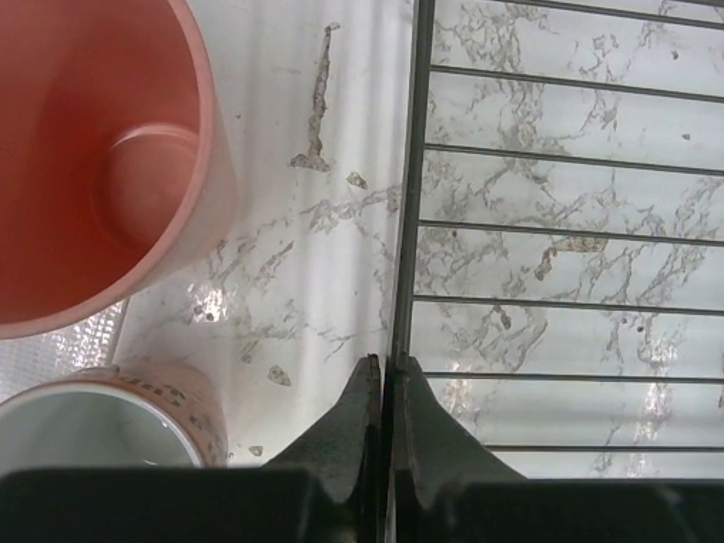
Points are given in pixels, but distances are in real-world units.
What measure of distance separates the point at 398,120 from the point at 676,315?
0.158 m

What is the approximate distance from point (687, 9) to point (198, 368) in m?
0.273

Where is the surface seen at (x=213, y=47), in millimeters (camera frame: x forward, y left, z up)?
(237, 61, 92)

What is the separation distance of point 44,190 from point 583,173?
217mm

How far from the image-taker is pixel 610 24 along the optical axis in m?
0.251

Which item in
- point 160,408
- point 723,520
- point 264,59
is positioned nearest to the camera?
point 723,520

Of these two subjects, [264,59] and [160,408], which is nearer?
[160,408]

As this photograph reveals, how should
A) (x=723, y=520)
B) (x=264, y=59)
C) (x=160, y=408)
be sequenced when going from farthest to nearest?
(x=264, y=59) → (x=160, y=408) → (x=723, y=520)

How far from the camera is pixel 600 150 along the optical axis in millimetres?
251

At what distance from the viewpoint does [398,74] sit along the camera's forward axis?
0.798ft

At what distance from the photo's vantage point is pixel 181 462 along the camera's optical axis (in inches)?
9.22

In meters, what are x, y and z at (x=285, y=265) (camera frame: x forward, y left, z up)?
(0.240, 0.032, 0.002)

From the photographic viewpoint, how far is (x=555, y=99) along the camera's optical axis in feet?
0.816

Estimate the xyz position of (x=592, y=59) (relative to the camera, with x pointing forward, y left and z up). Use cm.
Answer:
(25.0, -10.4, 9.6)

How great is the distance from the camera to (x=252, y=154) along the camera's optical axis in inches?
9.40

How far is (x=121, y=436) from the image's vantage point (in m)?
0.232

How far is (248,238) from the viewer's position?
9.41 inches

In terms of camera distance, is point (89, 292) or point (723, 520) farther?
point (89, 292)

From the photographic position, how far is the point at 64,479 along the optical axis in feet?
0.116

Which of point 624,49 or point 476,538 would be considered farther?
point 624,49

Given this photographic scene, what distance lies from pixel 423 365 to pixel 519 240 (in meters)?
0.071

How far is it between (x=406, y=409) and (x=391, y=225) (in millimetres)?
148

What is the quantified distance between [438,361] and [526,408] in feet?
0.155
